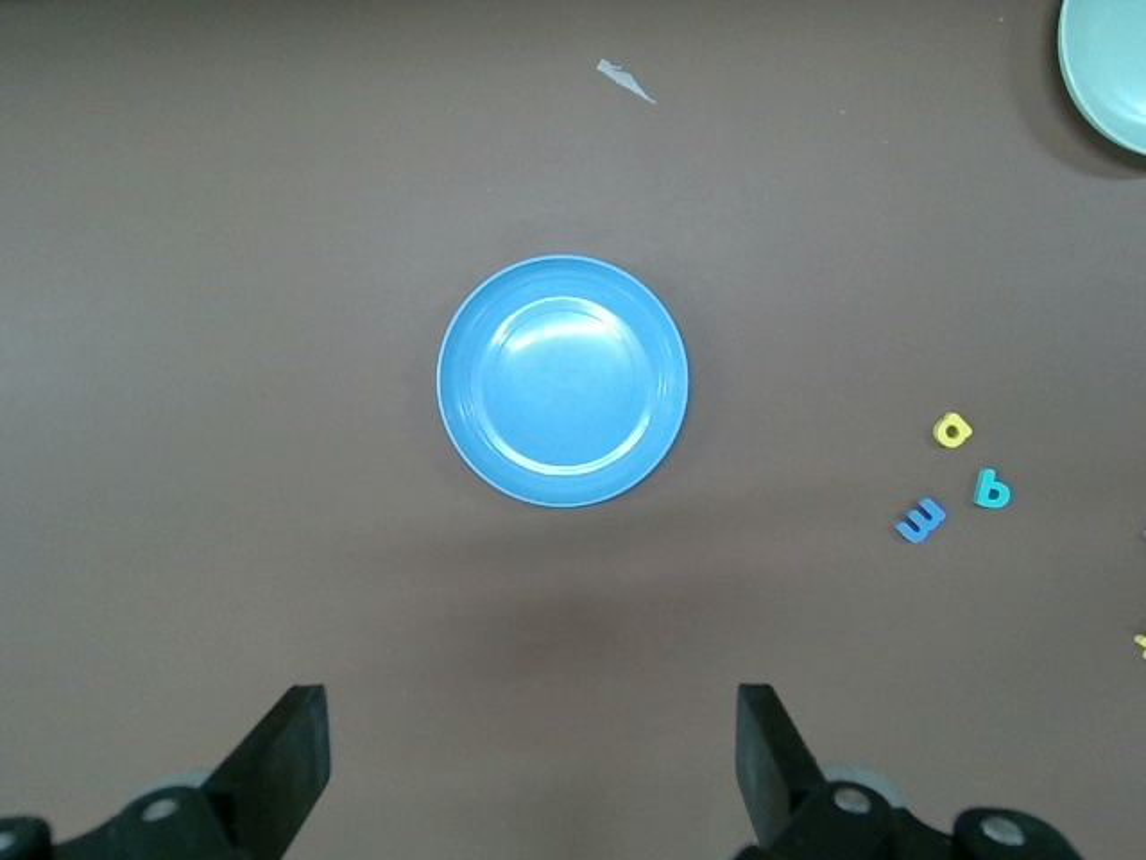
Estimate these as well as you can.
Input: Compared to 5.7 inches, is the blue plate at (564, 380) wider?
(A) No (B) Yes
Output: (B) Yes
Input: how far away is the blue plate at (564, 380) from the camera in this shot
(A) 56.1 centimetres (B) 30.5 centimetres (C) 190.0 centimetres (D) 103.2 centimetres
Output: (A) 56.1 centimetres
